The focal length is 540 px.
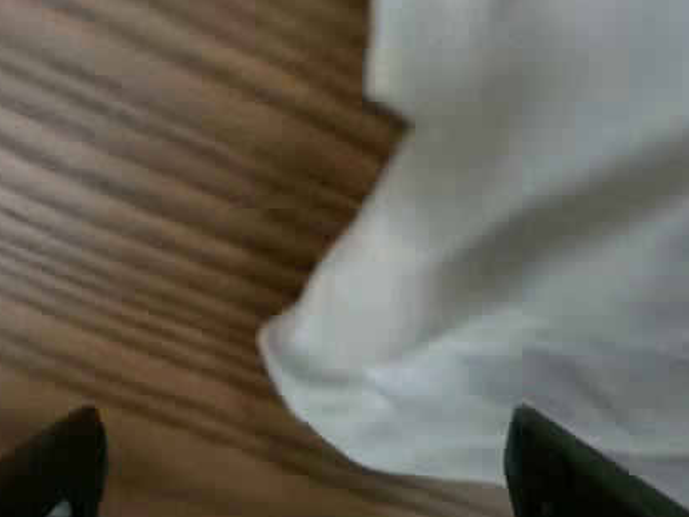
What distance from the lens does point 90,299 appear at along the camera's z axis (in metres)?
0.13

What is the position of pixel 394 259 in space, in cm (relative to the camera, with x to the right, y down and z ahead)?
(1.1, 0.0, 12.6)

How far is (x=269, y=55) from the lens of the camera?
10.2 centimetres

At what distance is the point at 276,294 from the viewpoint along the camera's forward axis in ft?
0.43

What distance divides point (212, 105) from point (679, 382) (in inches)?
5.34

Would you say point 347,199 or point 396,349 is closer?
point 347,199

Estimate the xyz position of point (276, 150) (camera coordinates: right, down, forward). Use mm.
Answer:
(-14, -22, 112)

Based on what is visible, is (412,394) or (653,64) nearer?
(653,64)

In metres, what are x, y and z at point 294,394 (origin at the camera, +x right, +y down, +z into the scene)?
(-0.014, 0.036, 0.146)

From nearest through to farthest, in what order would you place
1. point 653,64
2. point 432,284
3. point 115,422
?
1. point 653,64
2. point 432,284
3. point 115,422

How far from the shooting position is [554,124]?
11.1 centimetres

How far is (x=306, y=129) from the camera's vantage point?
0.361 ft

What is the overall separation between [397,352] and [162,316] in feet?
0.20

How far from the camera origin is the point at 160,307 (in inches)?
5.16

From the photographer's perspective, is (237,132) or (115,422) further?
(115,422)

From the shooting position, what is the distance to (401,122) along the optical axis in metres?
0.11

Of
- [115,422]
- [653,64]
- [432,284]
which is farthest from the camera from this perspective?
[115,422]

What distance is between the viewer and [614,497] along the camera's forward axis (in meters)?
0.07

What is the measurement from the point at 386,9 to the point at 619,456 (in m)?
0.14

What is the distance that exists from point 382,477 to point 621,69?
0.405 feet

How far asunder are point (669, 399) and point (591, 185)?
0.230 ft

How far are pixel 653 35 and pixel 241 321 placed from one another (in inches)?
4.15

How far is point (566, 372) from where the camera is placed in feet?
0.47
